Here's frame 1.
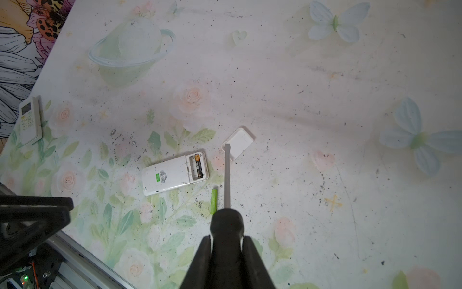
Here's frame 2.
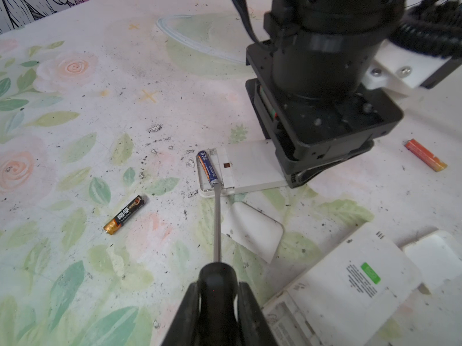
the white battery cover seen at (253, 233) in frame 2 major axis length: 5.4 centimetres
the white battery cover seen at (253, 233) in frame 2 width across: 3.6 centimetres
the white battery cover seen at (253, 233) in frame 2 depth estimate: 17.7 centimetres
